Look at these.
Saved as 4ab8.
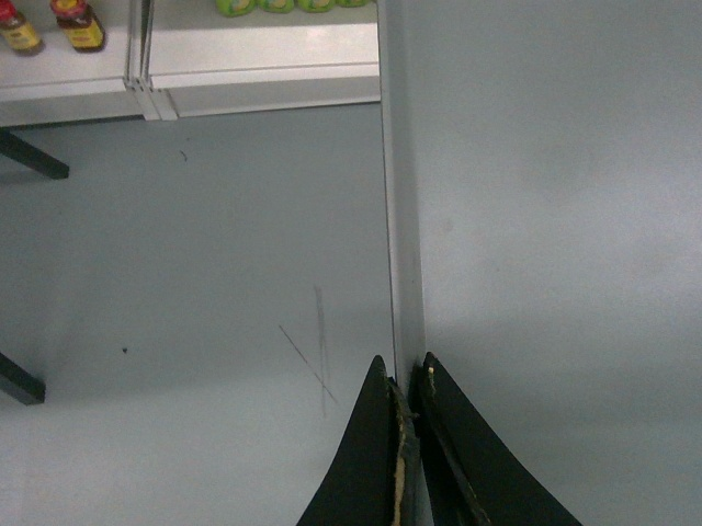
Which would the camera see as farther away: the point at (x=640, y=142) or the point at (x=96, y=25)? the point at (x=96, y=25)
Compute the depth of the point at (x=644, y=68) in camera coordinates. 12.5 centimetres
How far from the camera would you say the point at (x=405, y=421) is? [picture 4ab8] 8.1 centimetres
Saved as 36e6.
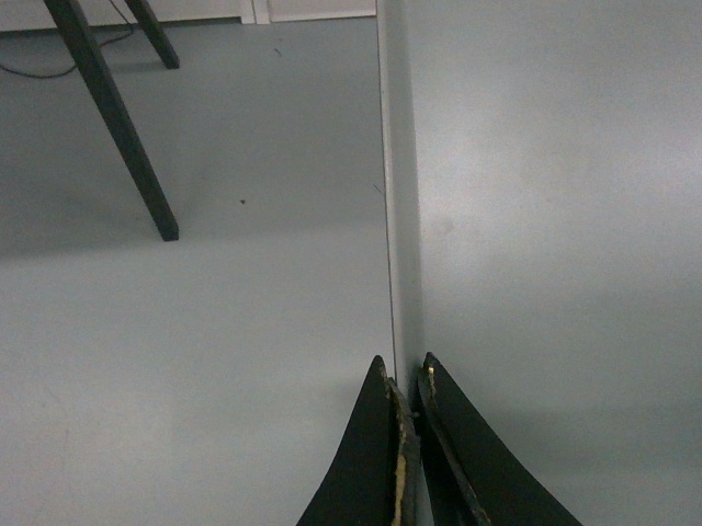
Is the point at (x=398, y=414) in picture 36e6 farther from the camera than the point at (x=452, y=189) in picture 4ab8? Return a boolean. false
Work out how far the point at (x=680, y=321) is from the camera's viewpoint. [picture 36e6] 11.1 centimetres
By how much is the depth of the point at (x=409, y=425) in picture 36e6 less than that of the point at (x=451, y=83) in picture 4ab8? 4.2 centimetres
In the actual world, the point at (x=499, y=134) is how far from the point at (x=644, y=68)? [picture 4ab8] 4.8 centimetres
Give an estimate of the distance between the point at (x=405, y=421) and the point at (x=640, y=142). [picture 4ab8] 9.8 centimetres
